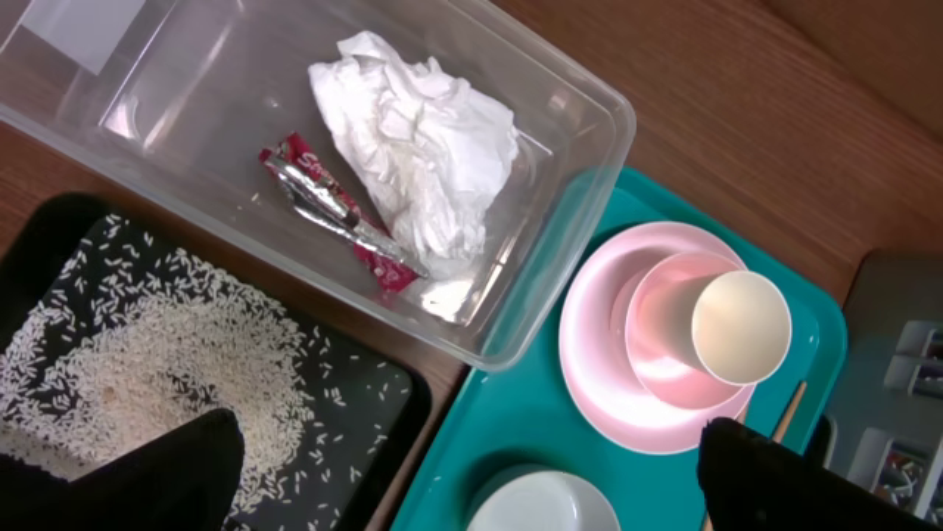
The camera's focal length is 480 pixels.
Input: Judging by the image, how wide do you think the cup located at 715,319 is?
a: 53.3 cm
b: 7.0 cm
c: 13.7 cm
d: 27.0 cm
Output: b
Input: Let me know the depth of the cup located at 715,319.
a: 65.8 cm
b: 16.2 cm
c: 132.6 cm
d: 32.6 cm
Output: d
